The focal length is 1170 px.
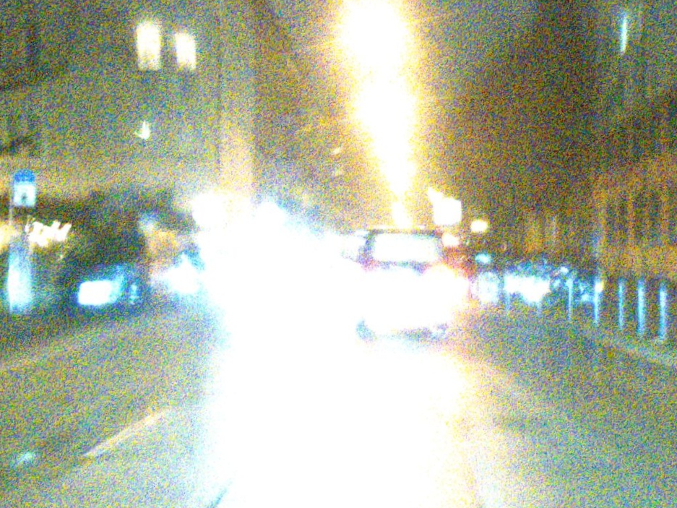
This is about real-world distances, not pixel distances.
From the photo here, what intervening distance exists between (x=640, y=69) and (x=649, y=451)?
1824 inches

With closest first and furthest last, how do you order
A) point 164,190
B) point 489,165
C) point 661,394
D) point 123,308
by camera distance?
1. point 661,394
2. point 123,308
3. point 489,165
4. point 164,190

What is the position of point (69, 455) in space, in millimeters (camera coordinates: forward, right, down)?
(8819, -1993, 1429)

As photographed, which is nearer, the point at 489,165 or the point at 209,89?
the point at 489,165

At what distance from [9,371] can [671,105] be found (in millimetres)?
36346

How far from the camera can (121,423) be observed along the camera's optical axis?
1049cm

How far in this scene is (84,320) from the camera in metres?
24.2

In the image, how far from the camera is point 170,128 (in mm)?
50723

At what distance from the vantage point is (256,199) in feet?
233

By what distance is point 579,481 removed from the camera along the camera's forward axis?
7.85 meters

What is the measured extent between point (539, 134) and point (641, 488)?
38037mm

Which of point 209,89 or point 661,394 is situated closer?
point 661,394

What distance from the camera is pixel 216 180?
52.1 m

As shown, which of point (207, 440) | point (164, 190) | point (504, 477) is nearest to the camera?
point (504, 477)

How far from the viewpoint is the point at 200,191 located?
5186cm

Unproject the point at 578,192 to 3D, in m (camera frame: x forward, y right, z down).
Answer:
(45.22, 9.39, -2.31)

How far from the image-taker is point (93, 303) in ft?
79.7

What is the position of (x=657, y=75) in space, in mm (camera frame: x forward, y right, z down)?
(49381, 13674, -7311)

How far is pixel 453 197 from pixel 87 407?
2529 centimetres

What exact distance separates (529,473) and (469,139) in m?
28.3

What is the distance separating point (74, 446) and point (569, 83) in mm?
36709

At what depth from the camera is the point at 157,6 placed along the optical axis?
50635mm
